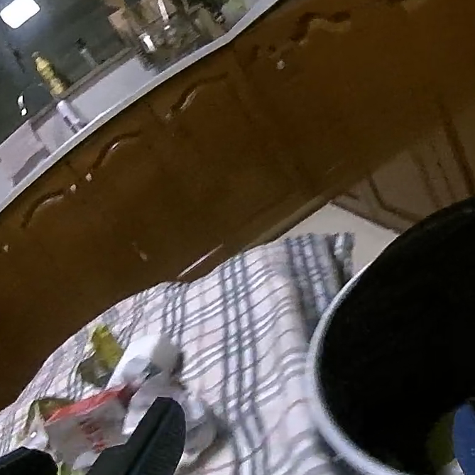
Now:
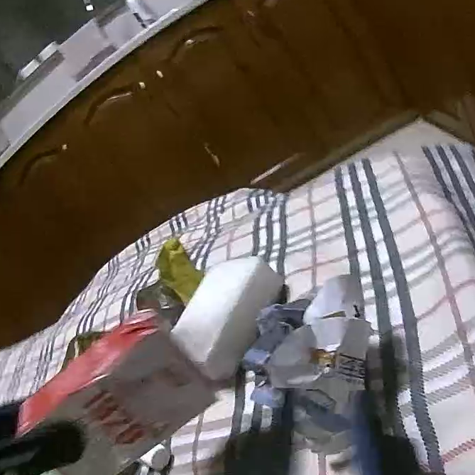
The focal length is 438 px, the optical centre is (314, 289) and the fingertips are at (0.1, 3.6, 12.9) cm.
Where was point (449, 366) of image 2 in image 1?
[271, 383]
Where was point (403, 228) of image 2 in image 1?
[259, 302]
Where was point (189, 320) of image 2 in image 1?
[114, 383]
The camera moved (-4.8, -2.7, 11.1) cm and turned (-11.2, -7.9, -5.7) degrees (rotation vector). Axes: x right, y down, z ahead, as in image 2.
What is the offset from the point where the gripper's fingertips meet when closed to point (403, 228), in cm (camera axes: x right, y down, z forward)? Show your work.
Match in image 1: (259, 302)
Lens distortion: small
Corrected for the turn = (259, 302) rotated by (11.2, 7.9, 5.7) degrees = (323, 213)
Parallax in x = 323 − 403 = -80 px
Pixels from centre = 323 − 314 = 9 px
Depth = (focal length × move right − pixels from centre × move ahead) ÷ parallax = (438 × (-4.8) − 9 × 11.1) ÷ (-80) = (-2102.4 − 99.9) ÷ (-80) = -2202.3 ÷ (-80) = 27.5 cm
Right of the camera = (x − centre x) × depth ÷ focal length = (403 − 314) × 27.5 ÷ 438 = 5.6 cm
Down from the camera = (y − centre y) × depth ÷ focal length = (228 − 289) × 27.5 ÷ 438 = -3.8 cm
From the fingertips = (right, down, depth) − fingertips = (5.6, -3.8, 27.5) − (0.1, 3.6, 12.9) = (5.5, -7.4, 14.6) cm
Is that point where the fingertips would close? no
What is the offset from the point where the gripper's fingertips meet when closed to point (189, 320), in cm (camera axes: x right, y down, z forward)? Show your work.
Match in image 1: (114, 383)
Lens distortion: too large to triangulate
Depth ≈ 26.6 cm
Right of the camera ≈ -7.9 cm
Down from the camera ≈ 2.0 cm
From the fingertips = (right, down, depth) − fingertips = (-7.9, 2.0, 26.6) − (0.1, 3.6, 12.9) = (-8.0, -1.6, 13.7) cm
Is that point where the fingertips would close? no
